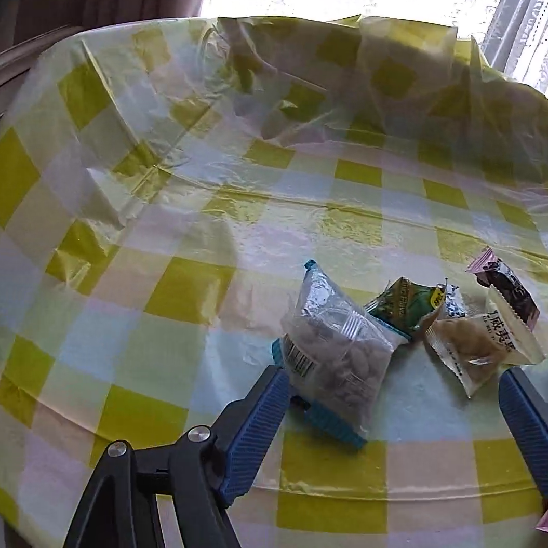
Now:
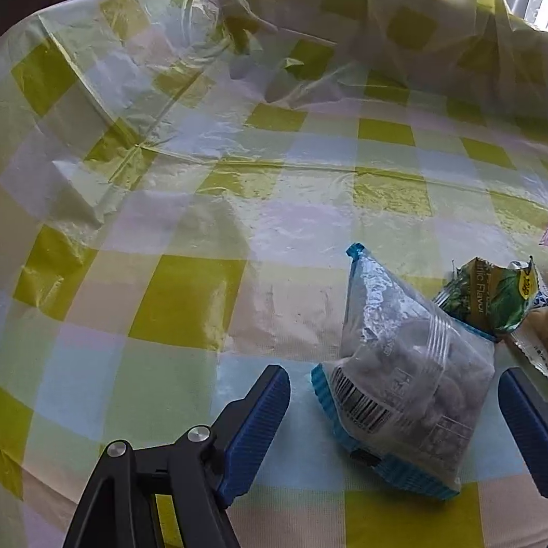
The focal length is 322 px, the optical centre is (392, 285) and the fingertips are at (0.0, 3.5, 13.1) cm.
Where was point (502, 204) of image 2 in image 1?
[446, 239]
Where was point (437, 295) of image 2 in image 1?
[369, 303]
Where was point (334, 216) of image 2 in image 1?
[304, 241]
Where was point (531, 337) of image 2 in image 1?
[445, 341]
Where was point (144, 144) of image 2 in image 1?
[161, 165]
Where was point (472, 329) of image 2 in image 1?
[387, 325]
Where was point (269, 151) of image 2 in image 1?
[261, 184]
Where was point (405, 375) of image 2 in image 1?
[324, 339]
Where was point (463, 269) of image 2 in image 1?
[391, 285]
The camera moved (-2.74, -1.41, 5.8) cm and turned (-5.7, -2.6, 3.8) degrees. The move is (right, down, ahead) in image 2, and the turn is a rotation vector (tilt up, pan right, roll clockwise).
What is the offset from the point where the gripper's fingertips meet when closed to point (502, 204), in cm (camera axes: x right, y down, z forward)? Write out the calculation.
Same point in image 1: (446, 239)
Lens distortion: too large to triangulate
Depth by eye ≈ 25.2 cm
Right of the camera ≈ 9.2 cm
Down from the camera ≈ -6.7 cm
From the fingertips = (right, down, depth) - fingertips = (9.2, -6.7, 25.2) - (0.0, 3.5, 13.1) = (9.2, -10.2, 12.1) cm
Between the fingers? no
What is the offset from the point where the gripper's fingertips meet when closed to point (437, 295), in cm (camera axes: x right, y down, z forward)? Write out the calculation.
Same point in image 1: (369, 303)
Lens distortion: small
Corrected for the turn = (369, 303) rotated by (5.7, 2.6, -3.8) degrees = (384, 272)
Disparity in x = 384 - 437 = -53 px
Pixels from centre = 384 - 392 = -8 px
Depth = (focal length × move right - pixels from centre × move ahead) / disparity = (322 × (-2.74) - (-8) × 5.8) / (-53) = (-882.28 - (-46.4)) / (-53) = -835.88 / (-53) = 15.8 cm
Right of the camera = (x - centre x) × depth / focal length = (437 - 392) × 15.8 / 322 = 2.2 cm
Down from the camera = (y - centre y) × depth / focal length = (295 - 285) × 15.8 / 322 = 0.5 cm
From the fingertips = (right, down, depth) - fingertips = (2.2, 0.5, 15.8) - (0.0, 3.5, 13.1) = (2.2, -3.0, 2.7) cm
Between the fingers? no
